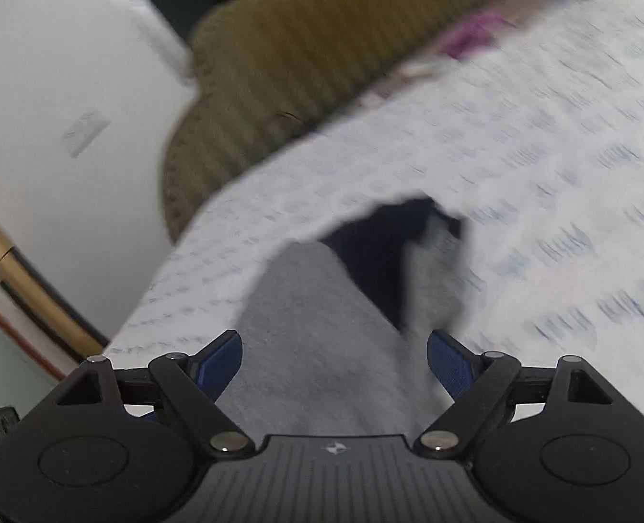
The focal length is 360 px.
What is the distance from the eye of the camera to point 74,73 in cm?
87.3

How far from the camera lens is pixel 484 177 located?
0.299 metres

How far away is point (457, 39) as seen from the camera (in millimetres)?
803

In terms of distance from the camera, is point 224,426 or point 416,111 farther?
point 416,111

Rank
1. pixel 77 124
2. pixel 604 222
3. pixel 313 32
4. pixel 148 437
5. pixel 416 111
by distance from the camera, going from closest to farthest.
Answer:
pixel 148 437, pixel 604 222, pixel 416 111, pixel 77 124, pixel 313 32

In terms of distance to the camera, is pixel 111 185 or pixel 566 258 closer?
pixel 566 258

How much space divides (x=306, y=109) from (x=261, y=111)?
158mm

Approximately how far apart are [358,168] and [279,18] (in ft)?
2.943

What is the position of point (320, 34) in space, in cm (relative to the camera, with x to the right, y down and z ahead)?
(-1.3, -80.5, 109.3)

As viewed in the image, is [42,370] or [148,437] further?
[42,370]

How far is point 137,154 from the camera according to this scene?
40.48 inches

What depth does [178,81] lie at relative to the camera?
1026 millimetres

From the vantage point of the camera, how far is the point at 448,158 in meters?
0.369

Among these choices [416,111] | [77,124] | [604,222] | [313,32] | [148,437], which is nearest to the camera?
[148,437]

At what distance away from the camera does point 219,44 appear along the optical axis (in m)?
0.989

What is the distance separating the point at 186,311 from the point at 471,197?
0.429 metres

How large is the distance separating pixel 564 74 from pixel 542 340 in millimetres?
365

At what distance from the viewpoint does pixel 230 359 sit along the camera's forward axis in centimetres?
11.8

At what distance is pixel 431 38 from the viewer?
125.1 centimetres

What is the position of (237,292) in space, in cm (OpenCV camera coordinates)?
(-11.0, 4.1, 45.5)

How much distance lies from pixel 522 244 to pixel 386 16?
4.411 feet

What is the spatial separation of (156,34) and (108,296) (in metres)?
0.918

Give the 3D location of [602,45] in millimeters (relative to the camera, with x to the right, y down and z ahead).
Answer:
(363, -279, 292)
